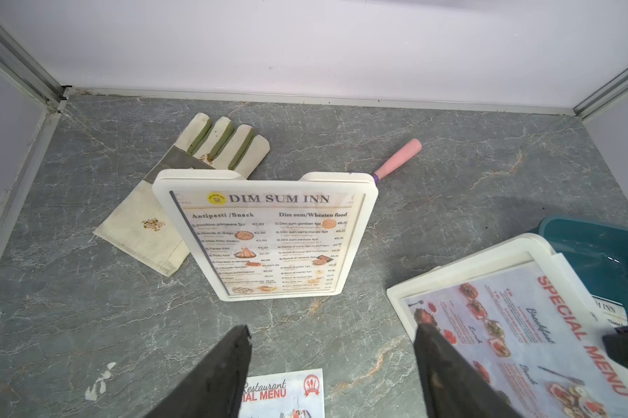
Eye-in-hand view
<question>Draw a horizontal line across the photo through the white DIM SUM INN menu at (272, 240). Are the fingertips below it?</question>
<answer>yes</answer>
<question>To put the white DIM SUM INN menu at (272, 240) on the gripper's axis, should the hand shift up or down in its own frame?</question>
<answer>down</answer>
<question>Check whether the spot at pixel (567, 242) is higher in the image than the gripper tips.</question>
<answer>yes</answer>
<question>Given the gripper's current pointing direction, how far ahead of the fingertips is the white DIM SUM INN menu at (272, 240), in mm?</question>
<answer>128 mm</answer>
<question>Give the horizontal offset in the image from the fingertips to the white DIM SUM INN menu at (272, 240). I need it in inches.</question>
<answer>left by 2.1 in</answer>
